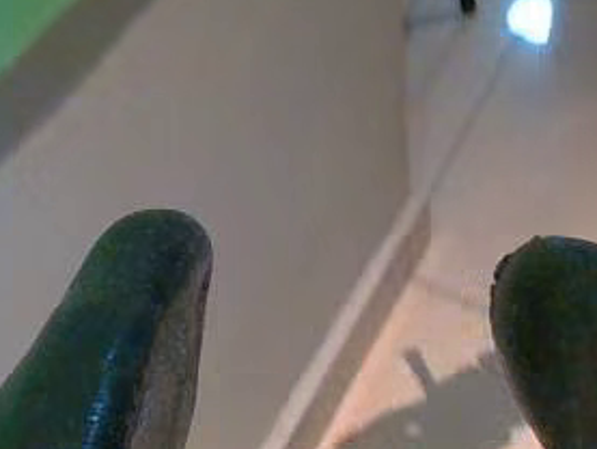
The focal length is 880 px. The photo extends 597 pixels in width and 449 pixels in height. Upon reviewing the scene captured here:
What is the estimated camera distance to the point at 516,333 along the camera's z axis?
0.10 metres

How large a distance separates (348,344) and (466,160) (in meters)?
0.30

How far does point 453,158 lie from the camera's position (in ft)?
3.50

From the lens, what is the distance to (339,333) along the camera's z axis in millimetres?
873

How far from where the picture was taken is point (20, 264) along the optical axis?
0.42 metres

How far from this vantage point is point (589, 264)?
9.2 cm

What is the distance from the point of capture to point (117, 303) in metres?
0.08

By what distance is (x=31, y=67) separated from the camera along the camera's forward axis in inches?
14.90

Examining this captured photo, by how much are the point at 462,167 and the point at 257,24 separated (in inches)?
22.05

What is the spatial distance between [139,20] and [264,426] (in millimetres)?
465

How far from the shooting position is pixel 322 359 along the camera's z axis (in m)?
0.86

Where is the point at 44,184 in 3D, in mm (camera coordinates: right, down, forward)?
(-119, -18, 413)

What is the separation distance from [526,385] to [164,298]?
0.139 feet

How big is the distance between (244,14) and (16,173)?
194 millimetres

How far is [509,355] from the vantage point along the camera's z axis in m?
0.10

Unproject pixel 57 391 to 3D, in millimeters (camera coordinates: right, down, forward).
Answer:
(-18, 13, 68)

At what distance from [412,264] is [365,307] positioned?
10.6 cm

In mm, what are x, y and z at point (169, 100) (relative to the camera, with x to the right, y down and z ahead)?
(-71, -68, 485)
